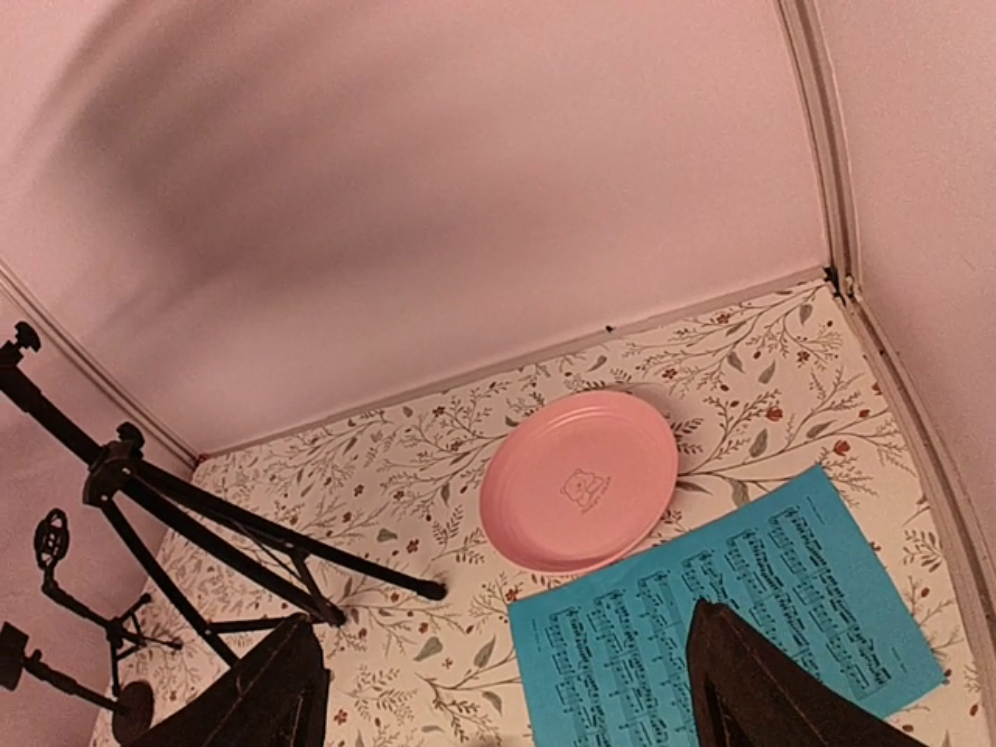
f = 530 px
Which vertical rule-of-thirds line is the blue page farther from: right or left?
left
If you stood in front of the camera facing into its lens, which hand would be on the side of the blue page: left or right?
left
